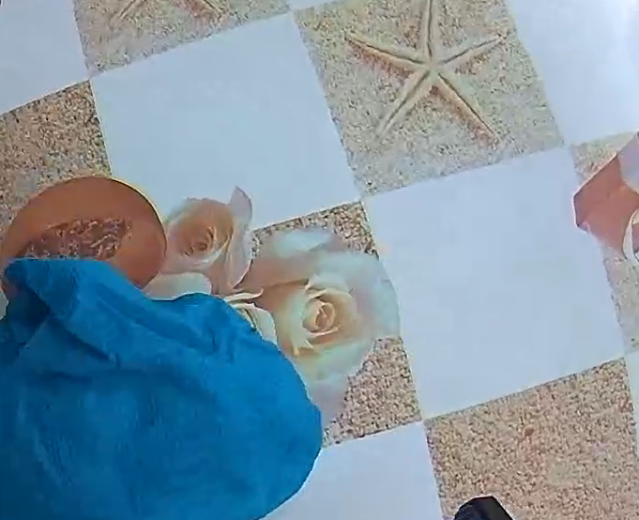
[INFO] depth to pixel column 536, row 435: 15.3cm
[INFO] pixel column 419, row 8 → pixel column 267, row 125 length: 6.1cm
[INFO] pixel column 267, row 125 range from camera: 16.2cm
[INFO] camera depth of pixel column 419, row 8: 16.6cm
